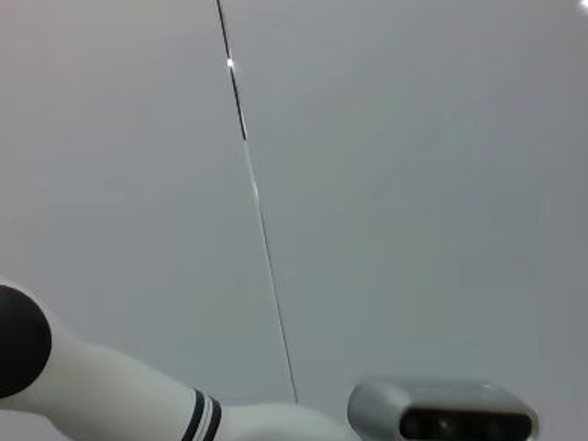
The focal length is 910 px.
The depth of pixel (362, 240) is 94.2 cm.
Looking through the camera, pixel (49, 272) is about 89.5 cm away.
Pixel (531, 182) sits 97.3 cm from the camera.
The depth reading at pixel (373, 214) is 94.8 cm.
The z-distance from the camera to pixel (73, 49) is 93.3 cm.
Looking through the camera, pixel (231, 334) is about 91.2 cm away.
